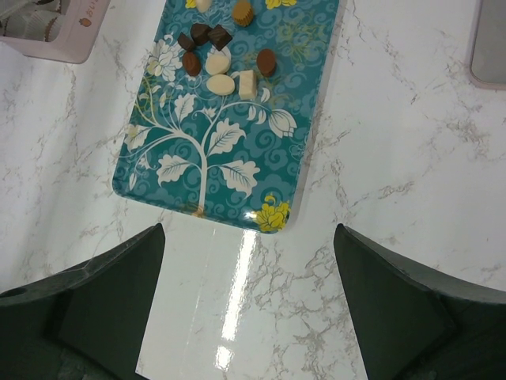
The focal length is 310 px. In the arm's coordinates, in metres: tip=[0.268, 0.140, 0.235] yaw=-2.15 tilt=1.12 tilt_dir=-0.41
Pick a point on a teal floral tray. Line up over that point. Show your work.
Teal floral tray: pixel (204, 154)
Spot straight below the gripper: (312, 249)
Error right in the image ≈ -0.136 m
Error up in the image ≈ 0.128 m
Image right, in the arm's axes = (cos(yaw), sin(yaw)) = (cos(-2.15), sin(-2.15)) = (-0.547, -0.837)
Image up, in the arm's axes = (-sin(yaw), cos(yaw)) = (0.837, -0.547)
Move = error right × image right + error up × image up = -0.136 × (-0.547, -0.837) + 0.128 × (0.837, -0.547) = (0.182, 0.044) m
Goal = tip + move = (0.268, 0.140) + (0.182, 0.044) = (0.450, 0.184) m
Length of the move = √(0.182² + 0.044²) = 0.187 m
Lined up before moving (within 0.02 m)? 0.187 ≥ 0.02, so no
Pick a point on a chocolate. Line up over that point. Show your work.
Chocolate: pixel (220, 37)
Spot straight below the gripper: (312, 249)
Error right in the image ≈ -0.108 m
Error up in the image ≈ 0.291 m
Image right, in the arm's axes = (cos(yaw), sin(yaw)) = (cos(-2.15), sin(-2.15)) = (-0.547, -0.837)
Image up, in the arm's axes = (-sin(yaw), cos(yaw)) = (0.837, -0.547)
Move = error right × image right + error up × image up = -0.108 × (-0.547, -0.837) + 0.291 × (0.837, -0.547) = (0.303, -0.069) m
Goal = tip + move = (0.268, 0.140) + (0.303, -0.069) = (0.571, 0.071) m
Length of the move = √(0.303² + (-0.069)²) = 0.311 m
Lined up before moving (within 0.02 m)? 0.311 ≥ 0.02, so no
